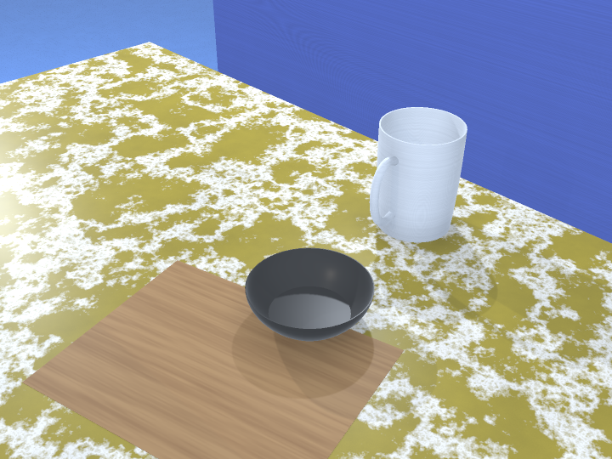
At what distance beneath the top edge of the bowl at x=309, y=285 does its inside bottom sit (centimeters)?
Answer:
3.4
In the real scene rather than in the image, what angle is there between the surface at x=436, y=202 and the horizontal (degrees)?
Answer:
88
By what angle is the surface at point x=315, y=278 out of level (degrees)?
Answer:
46
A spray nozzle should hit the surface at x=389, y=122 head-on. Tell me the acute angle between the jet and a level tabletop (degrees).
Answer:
0
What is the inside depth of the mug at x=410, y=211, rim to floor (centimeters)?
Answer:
12.3
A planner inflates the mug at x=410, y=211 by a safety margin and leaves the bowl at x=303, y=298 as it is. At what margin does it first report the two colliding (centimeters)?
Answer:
6.8
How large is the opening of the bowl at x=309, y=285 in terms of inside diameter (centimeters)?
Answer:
12.5
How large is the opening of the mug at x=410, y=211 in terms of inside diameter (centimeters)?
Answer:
9.4
